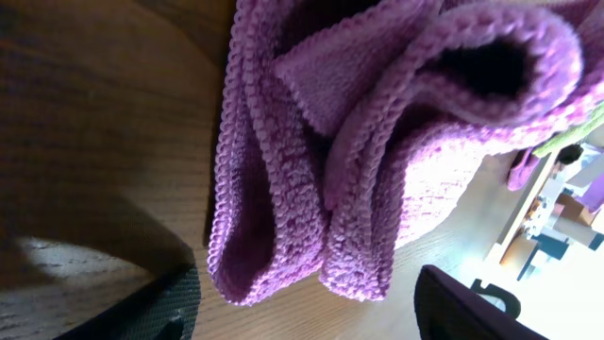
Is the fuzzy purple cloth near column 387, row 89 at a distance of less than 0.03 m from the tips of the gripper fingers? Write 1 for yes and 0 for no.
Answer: 0
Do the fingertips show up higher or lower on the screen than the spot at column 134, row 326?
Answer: higher
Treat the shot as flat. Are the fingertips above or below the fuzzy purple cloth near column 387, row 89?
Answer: below
